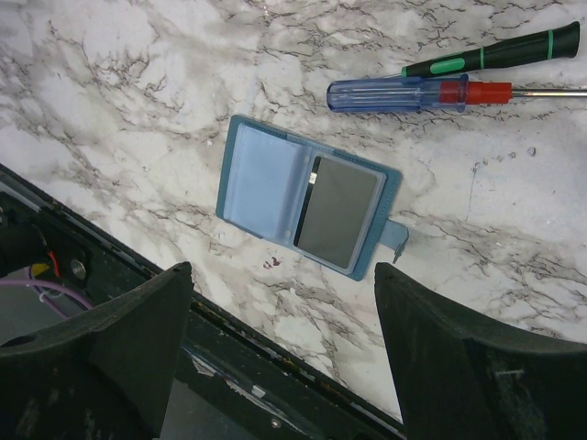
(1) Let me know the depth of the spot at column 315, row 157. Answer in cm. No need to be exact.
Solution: 29 cm.
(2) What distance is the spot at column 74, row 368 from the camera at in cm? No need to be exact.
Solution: 7 cm.
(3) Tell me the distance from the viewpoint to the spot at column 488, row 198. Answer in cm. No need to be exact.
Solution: 26 cm.
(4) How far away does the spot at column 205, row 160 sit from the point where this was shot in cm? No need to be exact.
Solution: 36 cm.
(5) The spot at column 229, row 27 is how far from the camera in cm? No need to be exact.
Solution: 30 cm.
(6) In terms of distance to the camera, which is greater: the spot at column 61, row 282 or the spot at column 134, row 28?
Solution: The spot at column 61, row 282.
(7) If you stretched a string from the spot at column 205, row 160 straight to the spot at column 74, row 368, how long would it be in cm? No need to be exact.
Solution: 30 cm.
